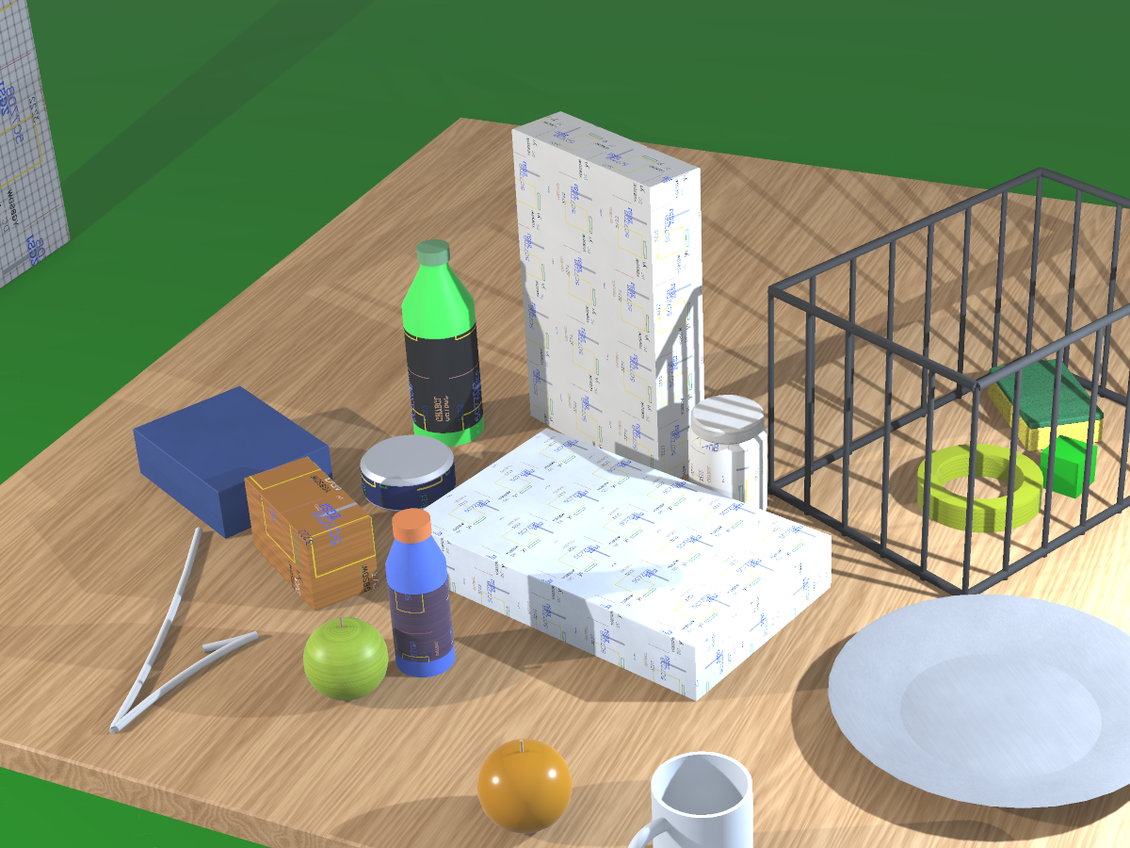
Estimate the distance between the camera and the plate at (990, 700).
1. 1.6 m
2. 0.9 m
3. 3.0 m
4. 0.5 m
1
Checking: how far is the spot at pixel (299, 444) from my camera right now?
1. 1.9 m
2. 1.2 m
1
The spot at pixel (1094, 220) and the spot at pixel (1025, 568): which one is nearer to the camera?
1. the spot at pixel (1025, 568)
2. the spot at pixel (1094, 220)
1
